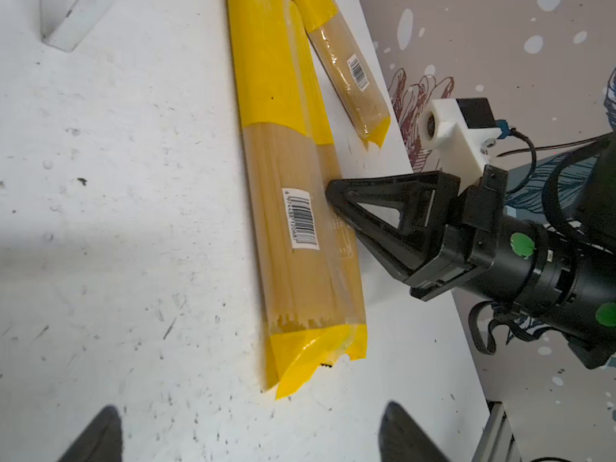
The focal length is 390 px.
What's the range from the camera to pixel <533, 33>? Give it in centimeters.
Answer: 60.2 cm.
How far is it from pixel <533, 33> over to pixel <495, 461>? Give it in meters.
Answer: 0.542 m.
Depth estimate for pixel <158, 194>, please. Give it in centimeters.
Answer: 19.3 cm.
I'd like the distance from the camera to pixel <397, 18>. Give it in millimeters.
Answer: 706 mm.
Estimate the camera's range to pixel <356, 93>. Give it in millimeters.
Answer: 444 mm.
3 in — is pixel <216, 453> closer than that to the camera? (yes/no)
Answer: No.
